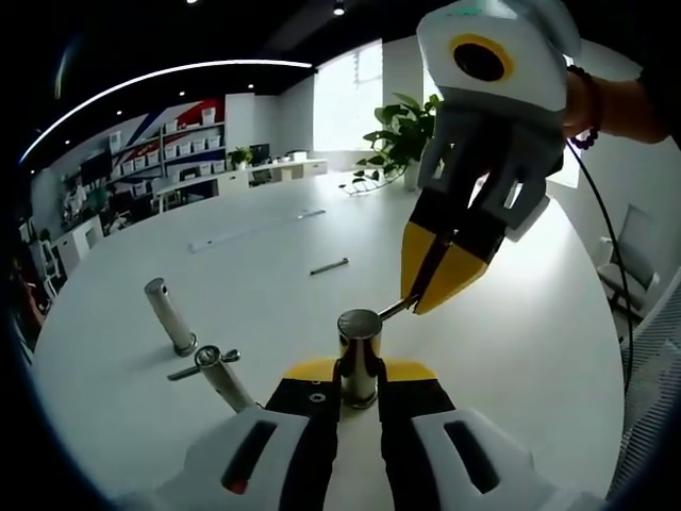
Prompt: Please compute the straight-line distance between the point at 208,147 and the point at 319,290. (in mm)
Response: 4971 mm

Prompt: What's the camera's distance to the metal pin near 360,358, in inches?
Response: 3.8 in

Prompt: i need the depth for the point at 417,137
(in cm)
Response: 61.2 cm

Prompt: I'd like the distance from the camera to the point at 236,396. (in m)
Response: 0.084 m

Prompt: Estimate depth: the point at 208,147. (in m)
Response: 3.476 m

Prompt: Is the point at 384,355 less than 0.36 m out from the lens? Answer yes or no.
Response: Yes

